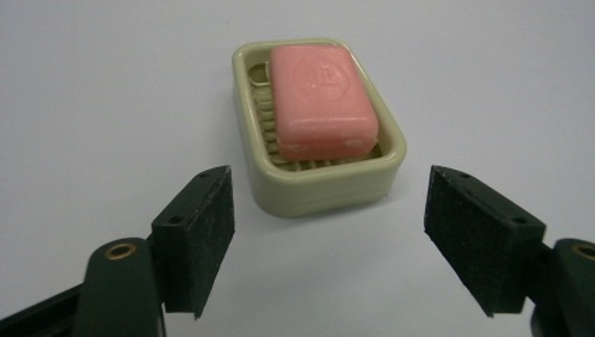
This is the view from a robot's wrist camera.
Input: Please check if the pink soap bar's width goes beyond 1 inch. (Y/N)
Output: Y
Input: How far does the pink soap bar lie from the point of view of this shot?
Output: Roughly 6.2 inches
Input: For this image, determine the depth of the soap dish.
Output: Roughly 5.9 inches
